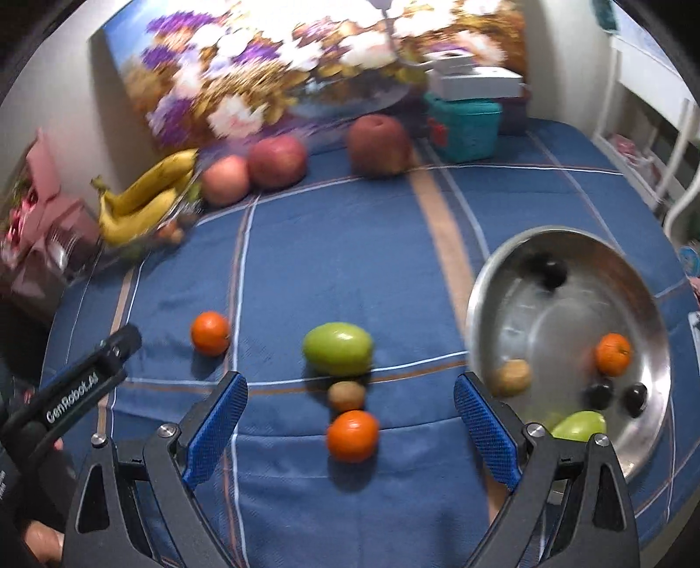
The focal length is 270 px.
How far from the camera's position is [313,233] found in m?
0.27

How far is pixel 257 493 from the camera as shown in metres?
0.16

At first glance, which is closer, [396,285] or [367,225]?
[396,285]

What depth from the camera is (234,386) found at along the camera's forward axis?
10.3cm

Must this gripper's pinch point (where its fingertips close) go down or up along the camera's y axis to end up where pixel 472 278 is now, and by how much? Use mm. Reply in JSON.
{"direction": "up", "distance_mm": 55}

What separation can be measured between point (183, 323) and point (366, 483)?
9.20 inches

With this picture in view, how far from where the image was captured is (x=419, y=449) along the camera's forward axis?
0.526 ft

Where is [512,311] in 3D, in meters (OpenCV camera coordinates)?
(0.134, 0.009, 0.191)

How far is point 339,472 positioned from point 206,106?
447 mm

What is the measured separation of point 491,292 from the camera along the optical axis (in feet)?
0.58

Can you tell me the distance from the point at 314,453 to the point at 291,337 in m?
0.10

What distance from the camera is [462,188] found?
10.22 inches

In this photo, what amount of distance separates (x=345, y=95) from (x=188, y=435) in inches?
14.99

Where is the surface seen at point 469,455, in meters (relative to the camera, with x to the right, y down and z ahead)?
(0.084, 0.108, 0.151)

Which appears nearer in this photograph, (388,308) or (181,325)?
(388,308)

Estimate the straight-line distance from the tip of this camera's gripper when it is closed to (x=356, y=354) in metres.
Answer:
0.04

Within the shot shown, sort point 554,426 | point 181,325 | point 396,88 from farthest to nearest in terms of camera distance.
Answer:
point 396,88 → point 181,325 → point 554,426

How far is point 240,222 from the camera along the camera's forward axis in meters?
0.30

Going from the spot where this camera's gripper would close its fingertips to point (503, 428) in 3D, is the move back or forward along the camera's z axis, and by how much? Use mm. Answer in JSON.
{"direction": "back", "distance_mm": 58}

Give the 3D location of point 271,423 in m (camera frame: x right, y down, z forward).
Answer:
(-0.060, 0.096, 0.187)

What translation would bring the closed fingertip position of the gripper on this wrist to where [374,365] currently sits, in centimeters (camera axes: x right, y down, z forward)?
(1.8, 1.2, 6.6)

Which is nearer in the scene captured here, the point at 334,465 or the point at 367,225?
the point at 334,465

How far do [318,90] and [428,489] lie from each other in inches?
17.07

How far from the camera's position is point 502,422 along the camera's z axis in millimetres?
73

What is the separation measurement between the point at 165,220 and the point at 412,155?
0.33 meters

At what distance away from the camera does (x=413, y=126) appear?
1.034ft

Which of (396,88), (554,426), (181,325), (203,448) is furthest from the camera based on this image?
(396,88)
